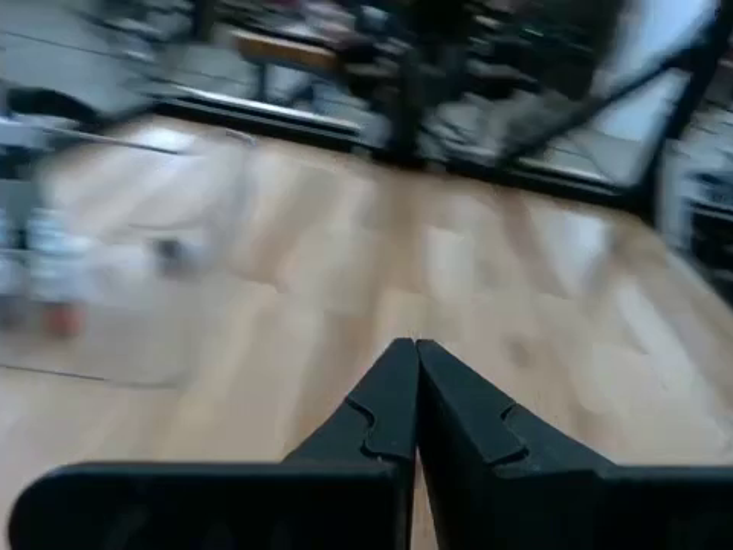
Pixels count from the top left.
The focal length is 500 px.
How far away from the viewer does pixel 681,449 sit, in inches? Approximately 12.5 in.
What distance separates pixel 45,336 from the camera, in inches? Approximately 11.9 in.
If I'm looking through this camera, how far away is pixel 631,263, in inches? Approximately 22.2 in.
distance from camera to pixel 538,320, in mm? Approximately 422 mm.
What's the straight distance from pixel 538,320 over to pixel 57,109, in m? Approximately 0.575 m.
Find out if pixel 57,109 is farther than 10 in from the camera Yes.
